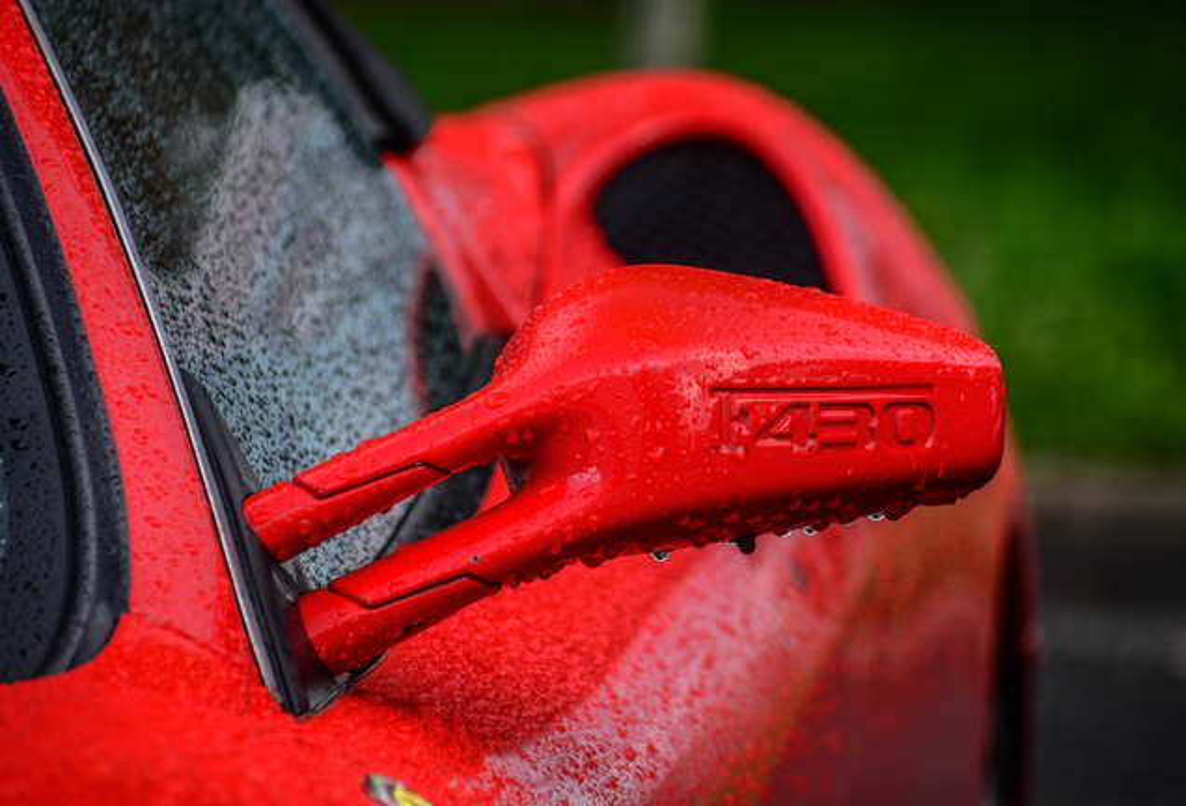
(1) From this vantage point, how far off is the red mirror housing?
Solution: The camera sees the red mirror housing at a depth of 642 mm.
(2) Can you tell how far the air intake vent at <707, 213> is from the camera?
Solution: The distance between the lens and the air intake vent at <707, 213> is 1164 mm.
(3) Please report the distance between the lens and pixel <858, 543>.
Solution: The camera sees pixel <858, 543> at a depth of 992 mm.
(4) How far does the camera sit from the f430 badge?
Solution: Measured from the camera, the f430 badge is 661 mm away.
